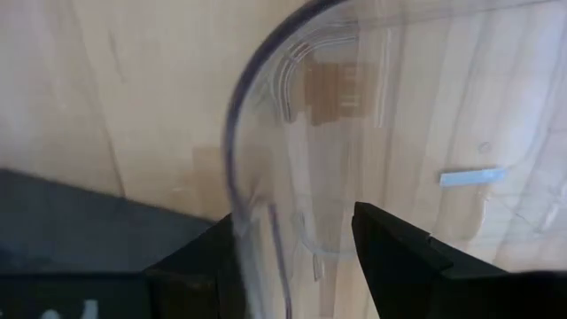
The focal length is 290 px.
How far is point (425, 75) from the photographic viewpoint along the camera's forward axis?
6.08 inches

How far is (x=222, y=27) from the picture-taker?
142 mm

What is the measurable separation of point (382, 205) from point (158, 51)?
160 millimetres

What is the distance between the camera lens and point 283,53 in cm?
14.8

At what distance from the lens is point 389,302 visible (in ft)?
0.254

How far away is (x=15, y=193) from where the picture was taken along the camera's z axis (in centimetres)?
17.2

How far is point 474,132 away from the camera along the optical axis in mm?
169

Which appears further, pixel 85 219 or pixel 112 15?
pixel 85 219

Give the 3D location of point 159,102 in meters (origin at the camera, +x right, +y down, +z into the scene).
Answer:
(-0.066, -0.032, 0.156)

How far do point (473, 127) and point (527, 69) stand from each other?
39mm

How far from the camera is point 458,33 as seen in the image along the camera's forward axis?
14.6 centimetres

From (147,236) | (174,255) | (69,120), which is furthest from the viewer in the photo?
(147,236)

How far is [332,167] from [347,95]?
44mm

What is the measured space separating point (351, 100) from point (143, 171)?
0.129m

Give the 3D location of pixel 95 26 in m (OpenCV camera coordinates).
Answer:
(-0.092, -0.066, 0.140)

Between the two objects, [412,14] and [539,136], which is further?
[539,136]

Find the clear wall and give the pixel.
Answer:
[244,151]

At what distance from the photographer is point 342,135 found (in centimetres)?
16.7
